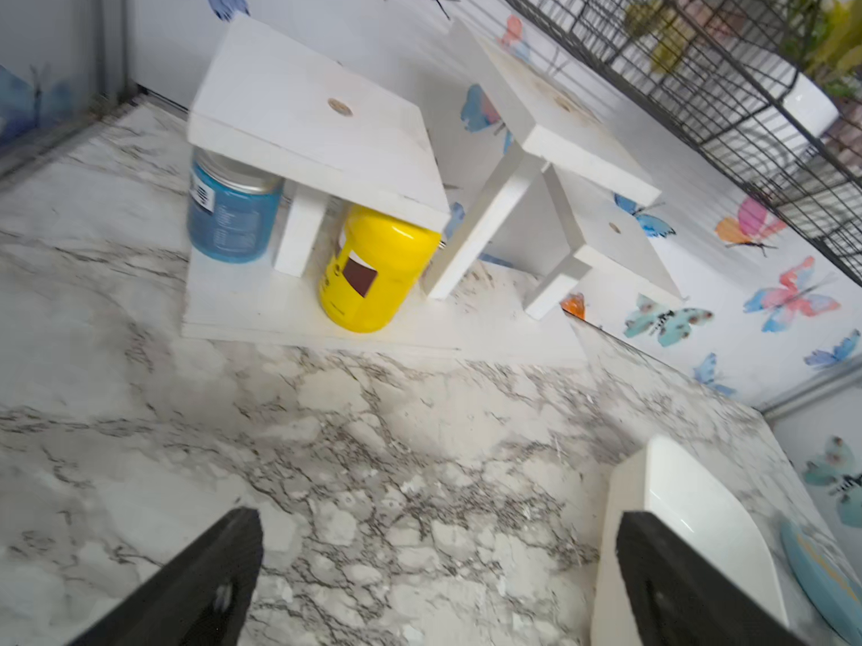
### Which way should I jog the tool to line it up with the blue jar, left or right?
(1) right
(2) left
(2)

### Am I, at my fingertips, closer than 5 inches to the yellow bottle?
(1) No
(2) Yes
(1)

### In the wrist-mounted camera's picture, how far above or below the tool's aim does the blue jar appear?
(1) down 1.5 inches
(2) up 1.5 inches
(2)

